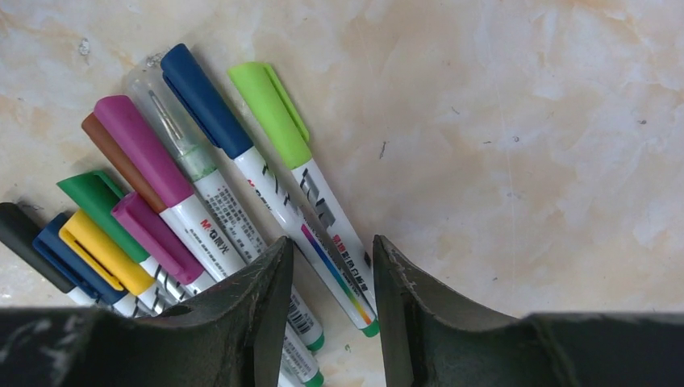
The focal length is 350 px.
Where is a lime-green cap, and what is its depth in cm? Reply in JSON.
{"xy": [252, 76], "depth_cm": 12.2}
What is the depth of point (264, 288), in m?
0.094
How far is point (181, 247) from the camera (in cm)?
13.8
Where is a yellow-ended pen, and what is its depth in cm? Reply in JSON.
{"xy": [84, 237], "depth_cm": 13.4}
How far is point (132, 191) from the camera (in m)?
0.139
